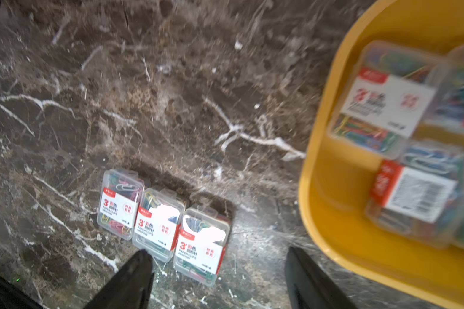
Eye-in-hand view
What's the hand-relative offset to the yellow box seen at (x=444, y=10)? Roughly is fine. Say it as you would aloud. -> one hundred thirty-one millimetres to the right, one hundred two millimetres up, seventy-six millimetres forward
